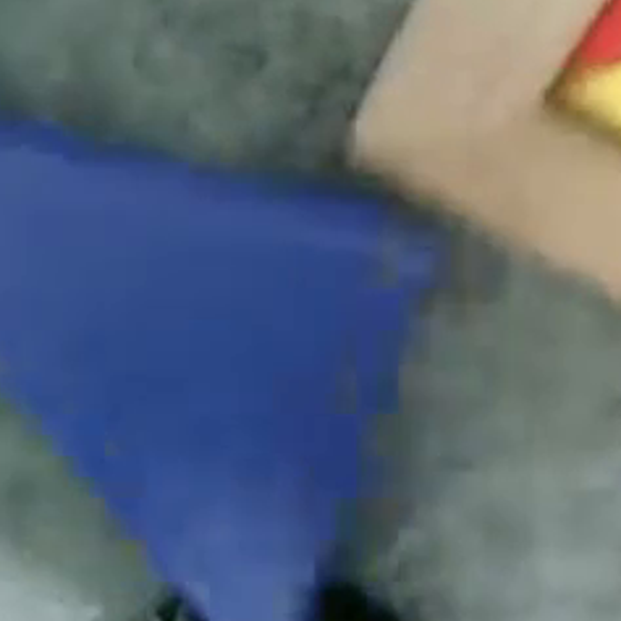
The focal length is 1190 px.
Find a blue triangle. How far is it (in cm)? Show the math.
Position in the image: (195, 326)
Edges: (18, 402), (276, 183)
Size in pixels = √((276 - 18)² + (402 - 183)²) = 338 px
Real size ≈ 2.9 cm
Distance = focal length · real size / size in pixels = 1190 · 2.9 / 338 = 10.2 cm
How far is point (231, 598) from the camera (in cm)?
11.2
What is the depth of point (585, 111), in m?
0.10
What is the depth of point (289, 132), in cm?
10.1
